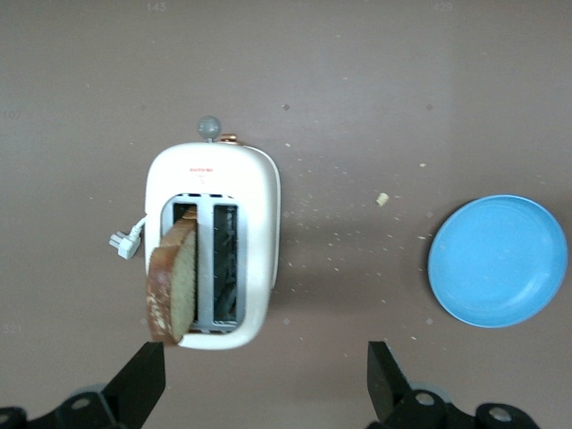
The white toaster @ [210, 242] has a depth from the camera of 36.1 cm.
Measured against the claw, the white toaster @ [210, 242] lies left.
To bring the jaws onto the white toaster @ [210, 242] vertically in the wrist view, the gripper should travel 2.0 cm up.
